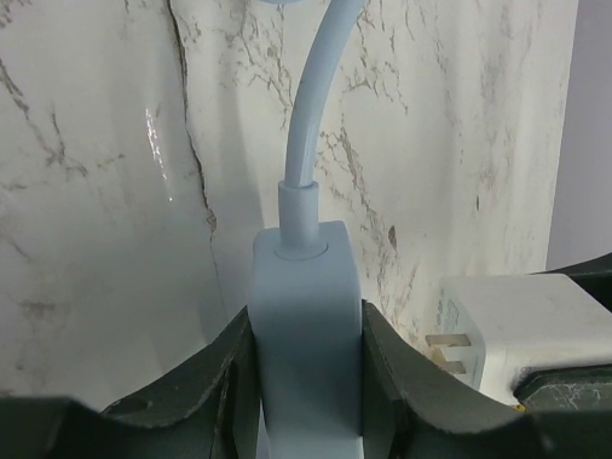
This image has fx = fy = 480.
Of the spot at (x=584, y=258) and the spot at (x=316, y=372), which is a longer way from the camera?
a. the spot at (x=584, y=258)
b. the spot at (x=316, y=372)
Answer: a. the spot at (x=584, y=258)
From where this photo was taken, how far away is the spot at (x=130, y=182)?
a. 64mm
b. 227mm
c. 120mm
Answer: c. 120mm
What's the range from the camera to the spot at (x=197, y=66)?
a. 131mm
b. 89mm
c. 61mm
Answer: a. 131mm
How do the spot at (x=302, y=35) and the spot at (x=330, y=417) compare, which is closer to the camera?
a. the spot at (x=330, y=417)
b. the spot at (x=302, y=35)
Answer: a. the spot at (x=330, y=417)
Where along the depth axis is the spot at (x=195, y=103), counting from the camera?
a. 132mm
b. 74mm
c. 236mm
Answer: a. 132mm
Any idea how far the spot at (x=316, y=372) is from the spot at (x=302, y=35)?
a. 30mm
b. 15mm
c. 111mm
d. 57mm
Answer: c. 111mm
